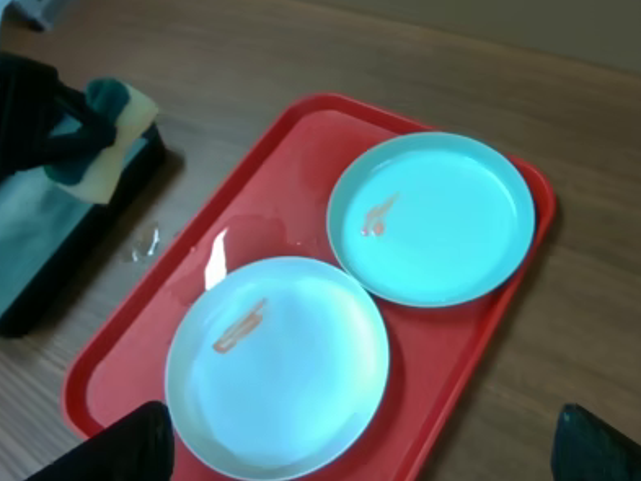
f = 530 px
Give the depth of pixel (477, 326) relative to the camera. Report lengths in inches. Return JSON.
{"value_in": 16.9}
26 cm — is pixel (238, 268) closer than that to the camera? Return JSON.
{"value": false}
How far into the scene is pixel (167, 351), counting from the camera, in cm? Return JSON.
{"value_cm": 47.9}
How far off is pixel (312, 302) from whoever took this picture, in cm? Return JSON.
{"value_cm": 46.5}
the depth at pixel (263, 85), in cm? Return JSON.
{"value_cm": 62.7}
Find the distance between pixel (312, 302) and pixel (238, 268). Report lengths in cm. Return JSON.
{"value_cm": 8.5}
